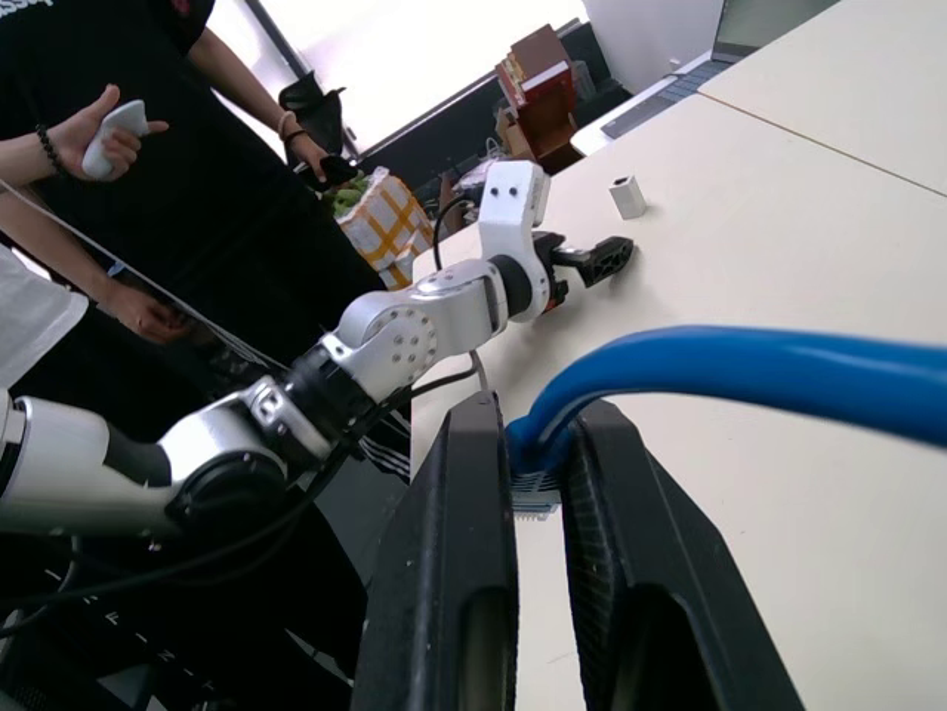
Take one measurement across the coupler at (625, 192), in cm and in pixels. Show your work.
Real span ≈ 3.9 cm
Edges: (619, 177), (636, 216)
Apparent span = √((636 - 619)² + (216 - 177)²) = 43 px
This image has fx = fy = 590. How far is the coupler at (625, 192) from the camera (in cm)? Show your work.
Depth = focal length × real span / apparent span = 590 × 3.9 / 43 = 53.5 cm
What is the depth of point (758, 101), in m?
0.579
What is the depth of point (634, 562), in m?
0.061
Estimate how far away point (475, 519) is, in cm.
6.5
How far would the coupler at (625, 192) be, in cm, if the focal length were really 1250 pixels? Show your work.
Depth = focal length × real span / apparent span = 1250 × 3.9 / 43 = 113.4 cm
